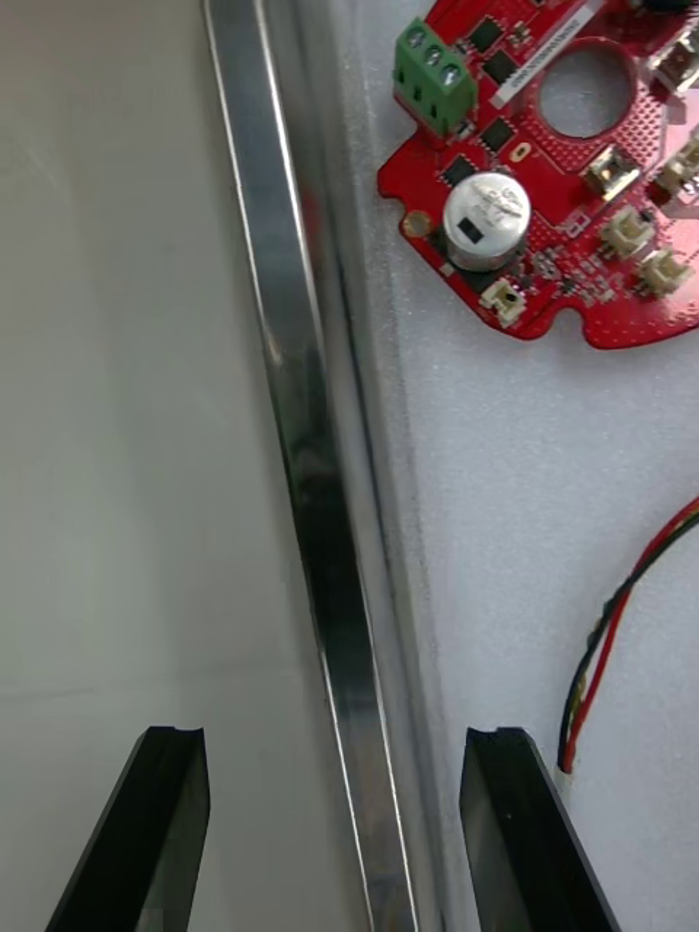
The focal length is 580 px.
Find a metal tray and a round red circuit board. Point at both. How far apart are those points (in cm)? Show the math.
Metal tray: pixel (299, 437), depth ≈ 11.4 cm
Round red circuit board: pixel (568, 220), depth ≈ 11.8 cm
Offset across the image ≈ 7.1 cm
Depth offset = 11.8 − 11.4 = 0.4 cm
Distance = √(offset across the image² + depth offset²) = √(7.1² + 0.4²) = 7.1 cm
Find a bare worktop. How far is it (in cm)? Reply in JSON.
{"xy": [131, 364], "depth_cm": 14.1}
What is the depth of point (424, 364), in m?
0.134
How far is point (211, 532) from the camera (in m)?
0.147
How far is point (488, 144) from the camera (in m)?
0.120
